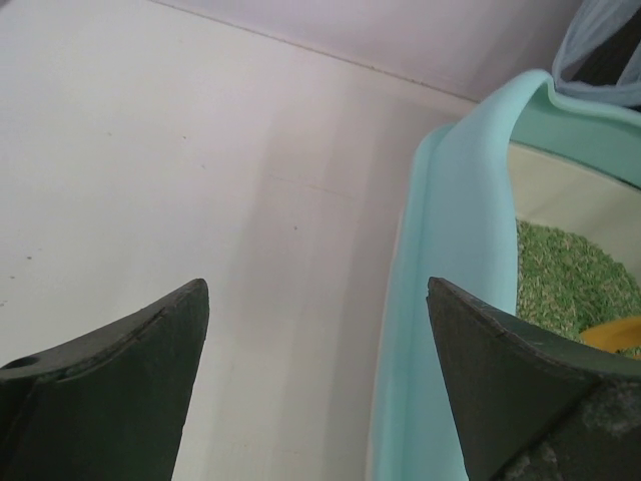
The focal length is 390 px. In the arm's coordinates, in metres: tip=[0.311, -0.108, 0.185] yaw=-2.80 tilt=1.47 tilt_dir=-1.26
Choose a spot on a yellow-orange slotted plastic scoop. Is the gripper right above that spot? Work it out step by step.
Yellow-orange slotted plastic scoop: at (619, 335)
Going straight down, the gripper lands at: (259, 391)
Offset right in the image ~ 0.299 m
Offset up in the image ~ 0.048 m
Image right, in the arm's axes = (cos(yaw), sin(yaw)) = (cos(-2.80), sin(-2.80)) = (-0.942, -0.335)
Image up, in the arm's axes = (-sin(yaw), cos(yaw)) = (0.335, -0.942)
Move = offset right * image right + offset up * image up = 0.299 * (-0.942, -0.335) + 0.048 * (0.335, -0.942) = (-0.266, -0.145) m
Target = tip + move = (0.311, -0.108) + (-0.266, -0.145) = (0.045, -0.253) m
Distance to move = sqrt((-0.266)**2 + (-0.145)**2) = 0.303 m
Lined up (within 0.02 m)? 0.303 >= 0.02, so no
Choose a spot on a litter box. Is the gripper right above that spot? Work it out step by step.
Litter box: at (539, 155)
Going straight down, the gripper lands at: (259, 391)
Offset right in the image ~ 0.244 m
Offset up in the image ~ 0.211 m
Image right, in the arm's axes = (cos(yaw), sin(yaw)) = (cos(-2.80), sin(-2.80)) = (-0.942, -0.335)
Image up, in the arm's axes = (-sin(yaw), cos(yaw)) = (0.335, -0.942)
Move = offset right * image right + offset up * image up = 0.244 * (-0.942, -0.335) + 0.211 * (0.335, -0.942) = (-0.159, -0.281) m
Target = tip + move = (0.311, -0.108) + (-0.159, -0.281) = (0.152, -0.389) m
Distance to move = sqrt((-0.159)**2 + (-0.281)**2) = 0.323 m
Lined up (within 0.02 m)? 0.323 >= 0.02, so no
